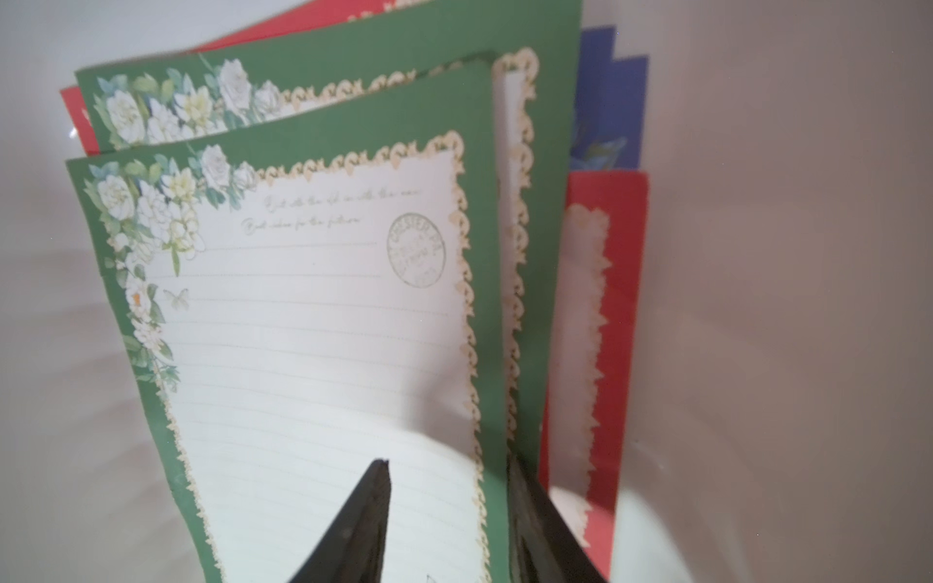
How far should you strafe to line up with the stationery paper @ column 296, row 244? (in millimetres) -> left: 49
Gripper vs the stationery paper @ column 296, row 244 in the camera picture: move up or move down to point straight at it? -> up
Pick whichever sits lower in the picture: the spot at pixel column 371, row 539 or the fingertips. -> the spot at pixel column 371, row 539
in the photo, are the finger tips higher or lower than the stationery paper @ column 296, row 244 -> lower
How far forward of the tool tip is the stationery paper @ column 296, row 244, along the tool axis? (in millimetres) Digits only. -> 35
